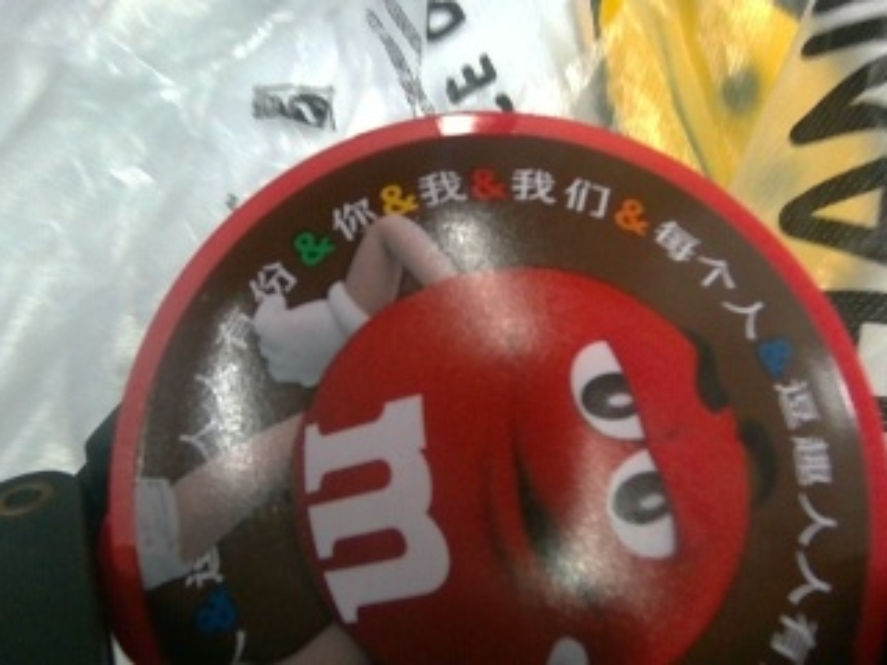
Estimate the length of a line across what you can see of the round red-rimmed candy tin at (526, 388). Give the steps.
Actual size ≈ 5.7 cm
Opposite edges: (129, 386), (870, 391)
Size in the image = sqrt((870 - 129)^2 + (391 - 386)^2) = 741 px
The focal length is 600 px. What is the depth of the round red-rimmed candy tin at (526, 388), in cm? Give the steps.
Distance from the camera = focal length * actual size / size in the image = 600 * 5.7 / 741 = 4.6 cm
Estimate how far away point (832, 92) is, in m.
0.115
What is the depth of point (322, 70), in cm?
15.8
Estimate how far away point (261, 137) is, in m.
0.153
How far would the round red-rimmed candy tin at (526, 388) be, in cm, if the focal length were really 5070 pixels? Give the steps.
Distance from the camera = focal length * actual size / size in the image = 5070 * 5.7 / 741 = 39.0 cm
